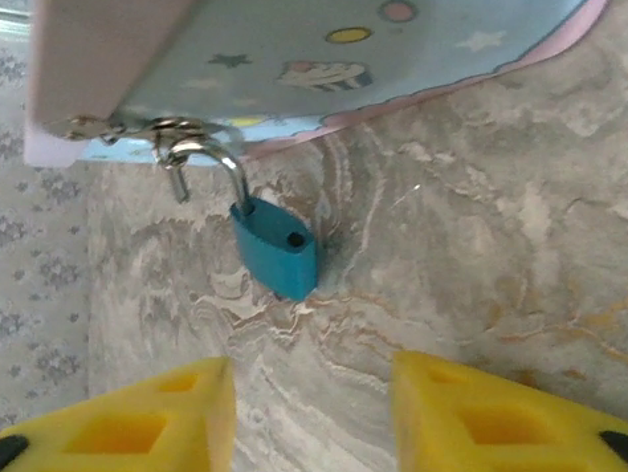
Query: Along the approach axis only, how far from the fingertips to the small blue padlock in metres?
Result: 0.04 m
